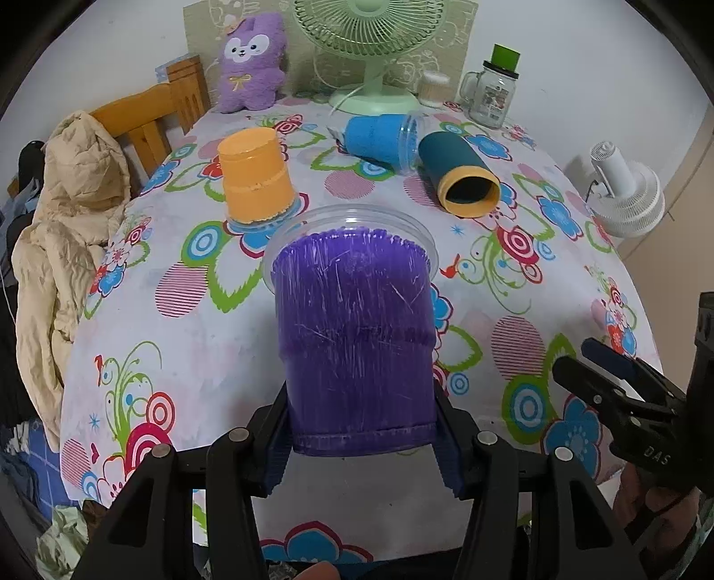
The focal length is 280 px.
[request] What distance is the spot at pixel (418, 175) from the camera at?
[reply] About 29.2 centimetres.
[request] For the log: distance between the spot at pixel (547, 142) and the spot at pixel (334, 154)?
[reply] 68.2 centimetres
[request] The spot at pixel (318, 354) is how far from the camera?
[reply] Depth: 7.9 centimetres.
